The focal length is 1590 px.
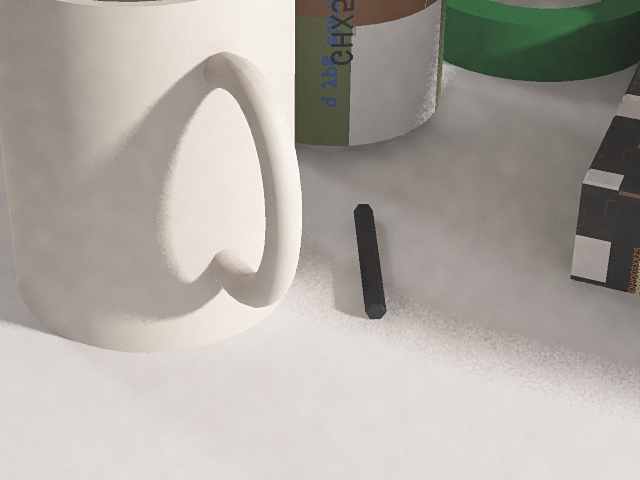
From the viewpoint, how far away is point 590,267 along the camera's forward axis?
1.640ft

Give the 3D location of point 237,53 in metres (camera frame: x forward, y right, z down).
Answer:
(0.429, -0.022, -0.050)

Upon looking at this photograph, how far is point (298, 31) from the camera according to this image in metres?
0.538

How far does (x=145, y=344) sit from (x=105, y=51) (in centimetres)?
9.7

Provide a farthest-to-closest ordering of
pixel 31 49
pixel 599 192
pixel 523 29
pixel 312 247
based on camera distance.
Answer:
pixel 523 29, pixel 312 247, pixel 599 192, pixel 31 49

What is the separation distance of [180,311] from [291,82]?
0.074m

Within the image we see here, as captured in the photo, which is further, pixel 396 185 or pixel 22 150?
pixel 396 185

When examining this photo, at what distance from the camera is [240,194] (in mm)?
454

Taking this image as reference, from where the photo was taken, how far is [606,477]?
16.94 inches

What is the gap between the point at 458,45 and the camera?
61.9 centimetres

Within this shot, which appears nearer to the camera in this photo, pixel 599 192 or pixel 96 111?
pixel 96 111

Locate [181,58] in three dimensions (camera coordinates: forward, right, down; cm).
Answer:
(42.0, -3.7, -4.8)

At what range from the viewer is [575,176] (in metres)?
0.558

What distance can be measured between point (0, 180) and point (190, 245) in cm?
12.4

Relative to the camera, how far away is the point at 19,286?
0.494 meters

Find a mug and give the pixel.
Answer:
(150, 166)

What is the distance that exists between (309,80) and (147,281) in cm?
12.1

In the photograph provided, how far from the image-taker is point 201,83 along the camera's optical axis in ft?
1.400
